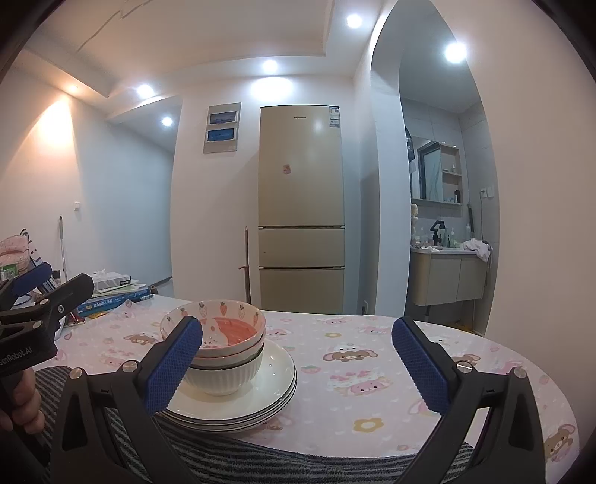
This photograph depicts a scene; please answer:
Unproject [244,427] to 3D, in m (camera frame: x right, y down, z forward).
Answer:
(-0.052, 0.175, 0.173)

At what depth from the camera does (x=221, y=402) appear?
0.216m

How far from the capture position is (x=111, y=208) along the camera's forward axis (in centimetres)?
215.8

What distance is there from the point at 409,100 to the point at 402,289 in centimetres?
184.5

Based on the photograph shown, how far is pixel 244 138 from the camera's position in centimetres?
177.6

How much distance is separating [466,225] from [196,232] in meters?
2.539

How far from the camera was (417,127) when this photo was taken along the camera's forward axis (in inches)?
69.21

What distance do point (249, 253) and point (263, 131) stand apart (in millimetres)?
882

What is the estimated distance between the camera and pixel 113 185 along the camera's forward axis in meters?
2.143

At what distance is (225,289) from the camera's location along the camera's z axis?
1.867m

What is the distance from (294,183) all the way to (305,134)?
0.332 m

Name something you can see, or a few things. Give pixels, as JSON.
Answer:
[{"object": "striped cloth", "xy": [261, 458]}]

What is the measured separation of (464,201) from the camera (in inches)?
70.58

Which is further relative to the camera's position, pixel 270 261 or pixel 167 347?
pixel 270 261

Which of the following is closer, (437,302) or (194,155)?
(437,302)

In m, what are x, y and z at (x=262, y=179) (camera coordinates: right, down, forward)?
(-0.211, -0.435, 1.327)

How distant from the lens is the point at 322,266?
1364mm
